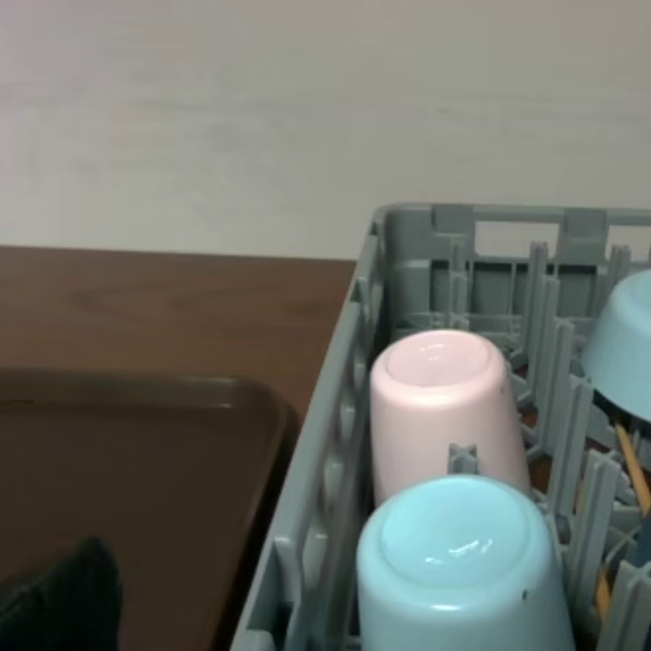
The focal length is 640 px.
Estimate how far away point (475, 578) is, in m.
0.171
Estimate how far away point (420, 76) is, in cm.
53.4
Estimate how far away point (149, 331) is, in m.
0.497
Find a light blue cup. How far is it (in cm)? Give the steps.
Pixel: (460, 590)
Edges: (359, 593), (562, 593)
Size in the image = 562 − 359 = 203 px
Physical size ≈ 5.7 cm
Distance = focal length × physical size / size in the image = 640 × 5.7 / 203 = 18.0 cm
